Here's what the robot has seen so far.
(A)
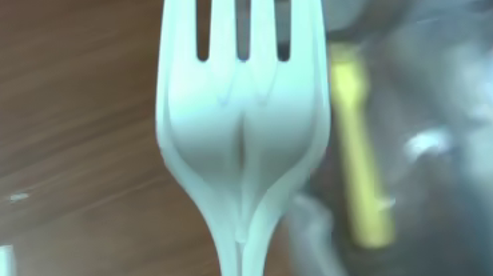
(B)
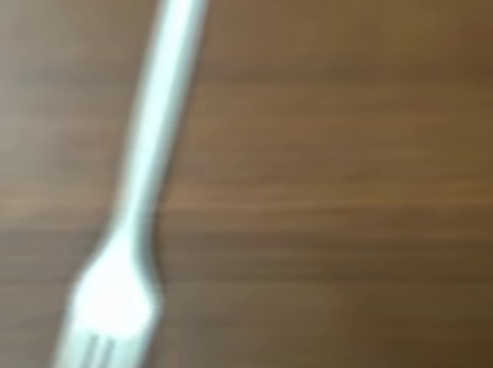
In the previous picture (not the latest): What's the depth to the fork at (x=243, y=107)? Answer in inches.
The camera is 3.5in from the fork at (x=243, y=107).
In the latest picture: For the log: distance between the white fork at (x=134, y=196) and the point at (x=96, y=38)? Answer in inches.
Around 2.2in.
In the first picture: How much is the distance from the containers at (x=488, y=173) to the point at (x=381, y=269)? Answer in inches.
Straight line: 4.6in.
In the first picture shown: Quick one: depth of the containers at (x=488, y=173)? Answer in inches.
Approximately 13.2in.
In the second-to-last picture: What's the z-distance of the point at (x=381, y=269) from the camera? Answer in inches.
Its depth is about 12.1in.
